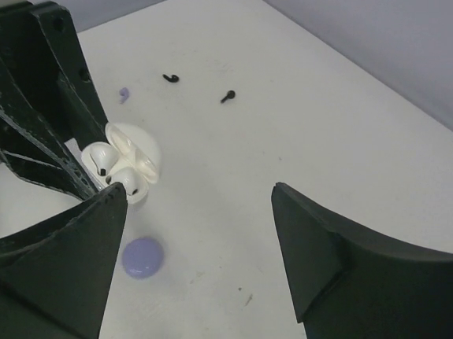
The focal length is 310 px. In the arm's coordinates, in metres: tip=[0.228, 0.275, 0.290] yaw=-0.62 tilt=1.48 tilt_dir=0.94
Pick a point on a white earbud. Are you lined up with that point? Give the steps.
White earbud: at (104, 154)
Going straight down, the gripper lands at: (193, 292)
Gap right in the picture ≈ -0.055 m
Gap up in the picture ≈ 0.030 m
Picture right, in the arm's axes = (cos(yaw), sin(yaw)) = (cos(-0.62), sin(-0.62)) = (0.814, -0.581)
Picture up, in the arm's axes = (-sin(yaw), cos(yaw)) = (0.581, 0.814)
Move = gap right · picture right + gap up · picture up = -0.055 · (0.814, -0.581) + 0.030 · (0.581, 0.814) = (-0.027, 0.056) m
New position = tip + move = (0.228, 0.275) + (-0.027, 0.056) = (0.201, 0.331) m
Distance to move = √((-0.027)² + 0.056²) = 0.062 m
Lined up (within 0.02 m)? 0.062 ≥ 0.02, so no
